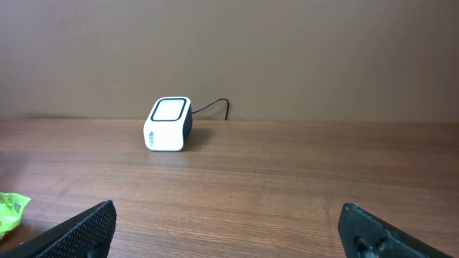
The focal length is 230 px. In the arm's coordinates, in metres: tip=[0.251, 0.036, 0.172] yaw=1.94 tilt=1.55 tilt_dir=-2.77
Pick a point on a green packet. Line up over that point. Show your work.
Green packet: at (13, 201)
Where the gripper would land: below the image
Error right in the image ~ -0.304 m
Error up in the image ~ 0.170 m
Image right, in the arm's axes = (cos(yaw), sin(yaw)) = (cos(1.94), sin(1.94)) = (-0.361, 0.933)
Image up, in the arm's axes = (-sin(yaw), cos(yaw)) = (-0.933, -0.361)
Move = error right * image right + error up * image up = -0.304 * (-0.361, 0.933) + 0.170 * (-0.933, -0.361) = (-0.049, -0.345) m
Target = tip + move = (0.251, 0.036) + (-0.049, -0.345) = (0.202, -0.309) m
Length of the move = sqrt((-0.049)**2 + (-0.345)**2) = 0.348 m
Lined up to begin with (within 0.02 m)? 0.348 >= 0.02, so no
